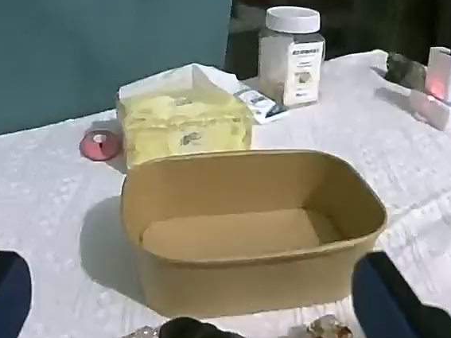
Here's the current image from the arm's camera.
Question: To bring the yellow tissue pack toward the jar, should the gripper drag it rightward in the image?
Answer: yes

Question: Suppose a detector swapped the horizontal pixel positions of the jar and the yellow tissue pack, with x growing rightward. Would the x-value it gives the yellow tissue pack be too small or too large?
Answer: too large

